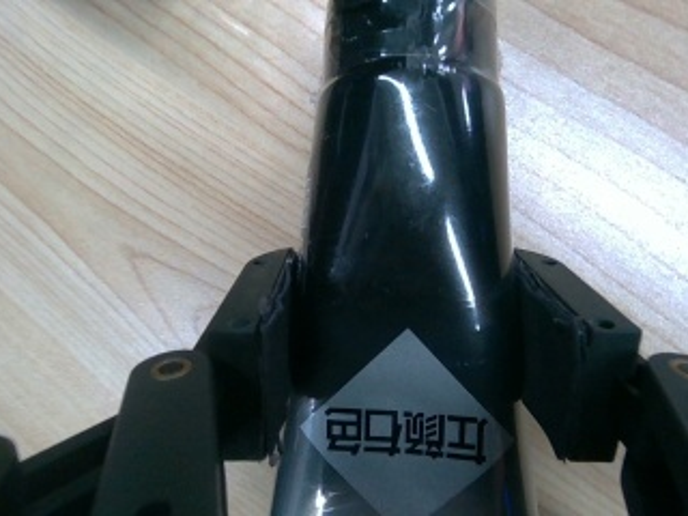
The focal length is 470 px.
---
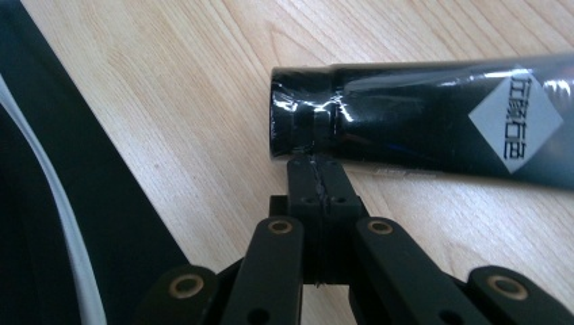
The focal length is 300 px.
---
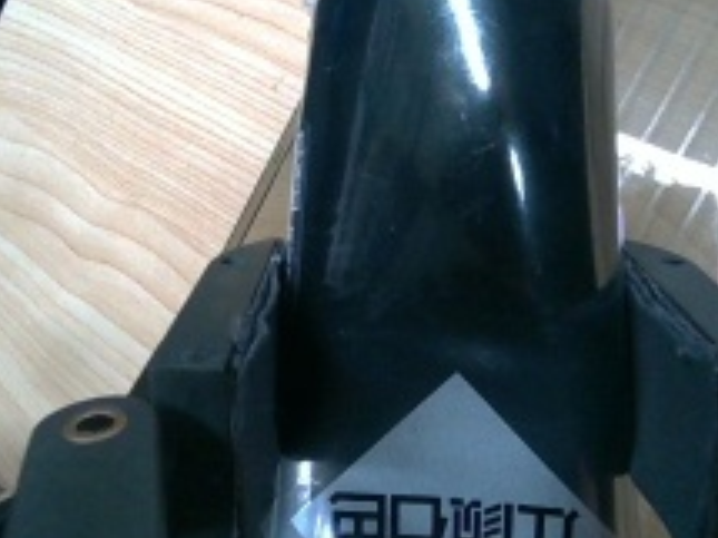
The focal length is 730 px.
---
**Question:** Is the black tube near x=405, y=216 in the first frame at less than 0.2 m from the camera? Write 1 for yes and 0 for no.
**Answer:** 1

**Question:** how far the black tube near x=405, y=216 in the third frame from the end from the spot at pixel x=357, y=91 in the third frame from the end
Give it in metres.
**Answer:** 0.025

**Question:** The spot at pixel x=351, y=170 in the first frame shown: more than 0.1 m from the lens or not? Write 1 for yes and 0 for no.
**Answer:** 0

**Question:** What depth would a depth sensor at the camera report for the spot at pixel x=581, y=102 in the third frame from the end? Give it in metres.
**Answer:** 0.115

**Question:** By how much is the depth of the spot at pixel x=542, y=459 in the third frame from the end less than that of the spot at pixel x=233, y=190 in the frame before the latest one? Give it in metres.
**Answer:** 0.029

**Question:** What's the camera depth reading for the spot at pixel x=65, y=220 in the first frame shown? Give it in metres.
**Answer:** 0.154

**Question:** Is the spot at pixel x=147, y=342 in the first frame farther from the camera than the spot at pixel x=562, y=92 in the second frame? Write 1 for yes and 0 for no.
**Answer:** 1

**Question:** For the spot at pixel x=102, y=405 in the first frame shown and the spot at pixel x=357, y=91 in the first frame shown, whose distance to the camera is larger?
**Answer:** spot at pixel x=102, y=405 in the first frame shown

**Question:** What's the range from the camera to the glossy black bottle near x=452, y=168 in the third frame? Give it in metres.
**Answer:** 0.083

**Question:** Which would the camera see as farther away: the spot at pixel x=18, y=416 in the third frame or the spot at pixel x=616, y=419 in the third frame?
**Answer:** spot at pixel x=18, y=416 in the third frame

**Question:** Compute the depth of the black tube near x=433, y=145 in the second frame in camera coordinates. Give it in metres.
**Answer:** 0.108

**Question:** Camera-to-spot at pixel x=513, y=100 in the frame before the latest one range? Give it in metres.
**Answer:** 0.104

